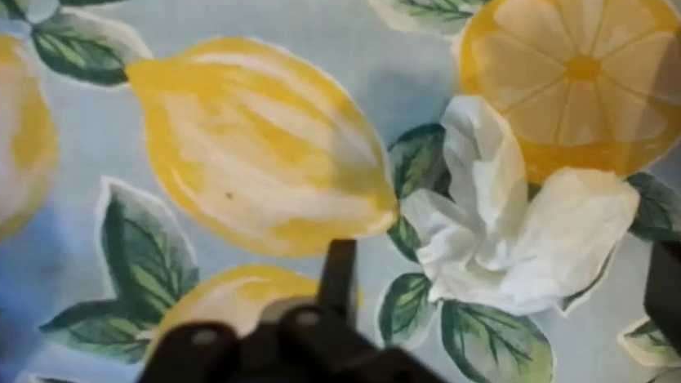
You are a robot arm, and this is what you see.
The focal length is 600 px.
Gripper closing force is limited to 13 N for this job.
In terms of distance to the camera, which is greater: the crumpled white napkin at 533,251 or the spot at 331,135?
=> The spot at 331,135.
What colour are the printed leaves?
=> Dark green
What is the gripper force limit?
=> The gripper force limit is 13 N.
camera-to-spot at 629,369 minus camera-to-spot at 464,6?
=> 3.0 centimeters.
camera to the spot at 18,184 distance pls
=> 21.1 centimeters.
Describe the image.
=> A crumpled piece of white tissue or paper lies on a cloth printed with fruit and leaves, with dark gripper parts at the edge of the view.
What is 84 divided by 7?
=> 12
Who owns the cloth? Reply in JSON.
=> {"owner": null, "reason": "The photo can't show who owns the cloth."}
the spot at 658,272 vs the spot at 438,218, which is further away
=> The spot at 438,218.
